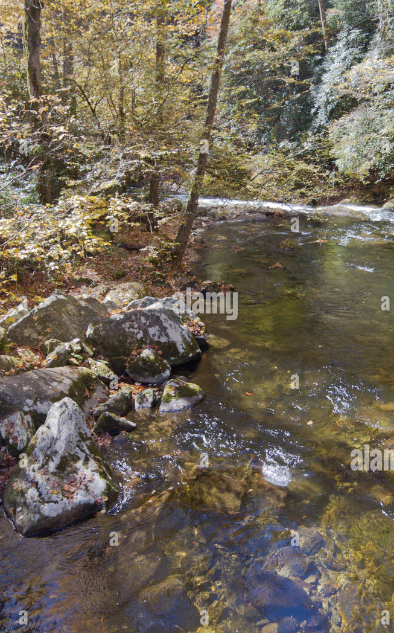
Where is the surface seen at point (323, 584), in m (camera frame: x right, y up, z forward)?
(1.19, -2.53, 3.56)

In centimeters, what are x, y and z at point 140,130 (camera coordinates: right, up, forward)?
(-143, 469, 1013)

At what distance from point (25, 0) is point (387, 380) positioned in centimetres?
1145

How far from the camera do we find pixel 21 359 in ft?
20.6

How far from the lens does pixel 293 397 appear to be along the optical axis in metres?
6.47

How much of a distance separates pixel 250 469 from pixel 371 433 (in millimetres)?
1878

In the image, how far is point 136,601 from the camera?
11.4 feet

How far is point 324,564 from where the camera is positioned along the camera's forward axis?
3743 millimetres

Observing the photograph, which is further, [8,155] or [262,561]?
[8,155]

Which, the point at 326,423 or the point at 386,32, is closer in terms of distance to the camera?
the point at 326,423

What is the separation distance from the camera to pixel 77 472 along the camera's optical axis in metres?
4.57

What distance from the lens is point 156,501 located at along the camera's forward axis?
4577 millimetres

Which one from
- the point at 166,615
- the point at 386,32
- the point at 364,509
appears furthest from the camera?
the point at 386,32

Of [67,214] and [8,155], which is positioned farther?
[8,155]

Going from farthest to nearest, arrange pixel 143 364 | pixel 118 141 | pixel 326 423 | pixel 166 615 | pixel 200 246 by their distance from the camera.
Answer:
pixel 200 246 → pixel 118 141 → pixel 143 364 → pixel 326 423 → pixel 166 615

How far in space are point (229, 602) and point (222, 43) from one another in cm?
1169

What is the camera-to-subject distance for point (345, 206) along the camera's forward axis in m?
20.5

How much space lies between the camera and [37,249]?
234 inches

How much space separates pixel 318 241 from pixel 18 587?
1497 centimetres

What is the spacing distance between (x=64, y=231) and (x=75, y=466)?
12.5 ft

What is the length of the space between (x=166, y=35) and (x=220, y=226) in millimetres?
8734

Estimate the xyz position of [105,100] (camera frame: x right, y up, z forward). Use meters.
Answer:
(-2.66, 6.26, 11.69)

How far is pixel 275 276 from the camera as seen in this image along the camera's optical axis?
40.9 feet
